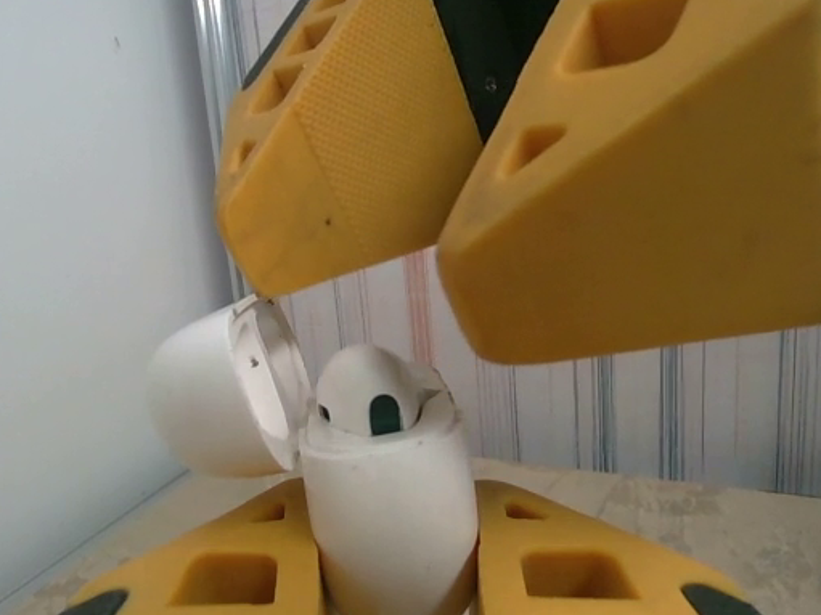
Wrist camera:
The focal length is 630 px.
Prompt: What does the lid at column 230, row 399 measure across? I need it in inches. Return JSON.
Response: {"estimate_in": 0.9}

